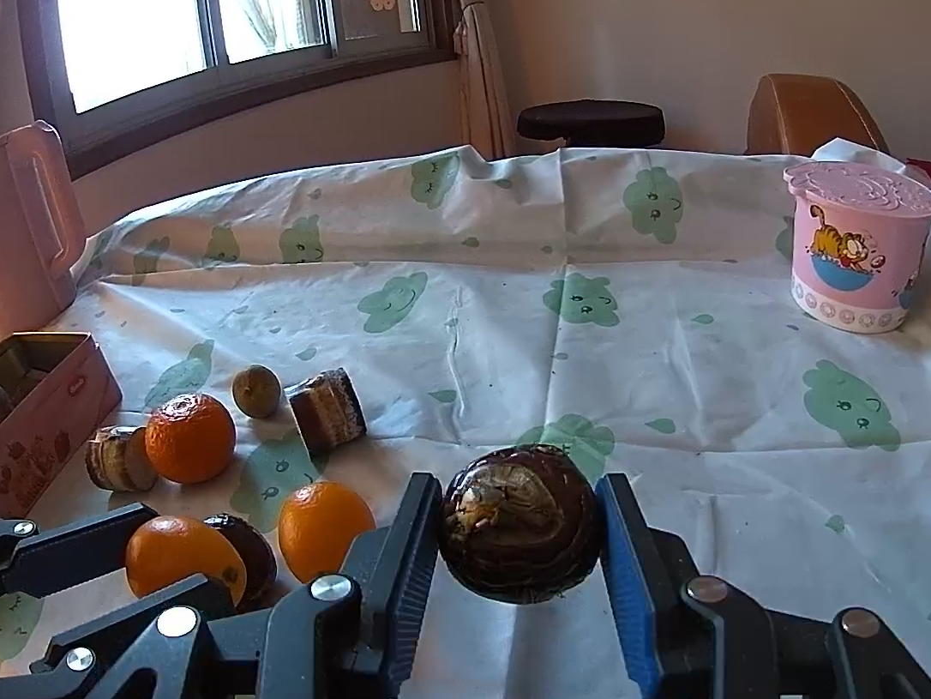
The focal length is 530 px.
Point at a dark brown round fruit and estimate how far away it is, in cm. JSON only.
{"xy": [519, 532], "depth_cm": 10.0}
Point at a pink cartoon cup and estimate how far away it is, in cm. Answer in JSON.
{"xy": [861, 222], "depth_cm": 23.6}
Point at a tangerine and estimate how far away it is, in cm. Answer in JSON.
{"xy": [190, 435], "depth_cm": 20.1}
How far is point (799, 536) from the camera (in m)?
0.167
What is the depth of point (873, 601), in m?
0.136
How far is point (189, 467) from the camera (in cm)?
20.0
